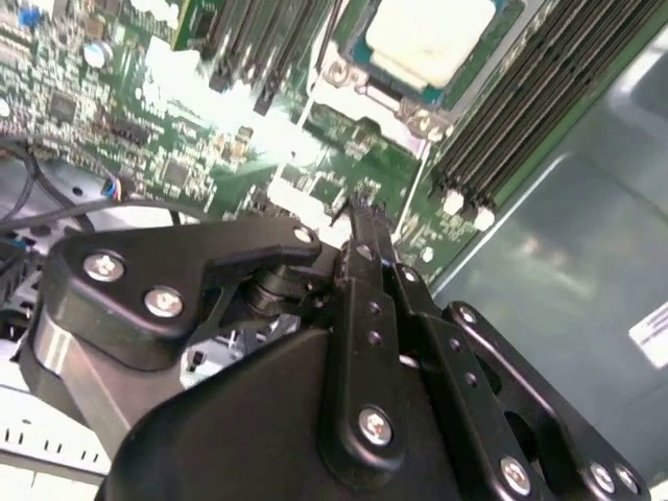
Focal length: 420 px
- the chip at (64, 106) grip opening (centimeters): 1.2
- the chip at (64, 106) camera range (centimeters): 19.5
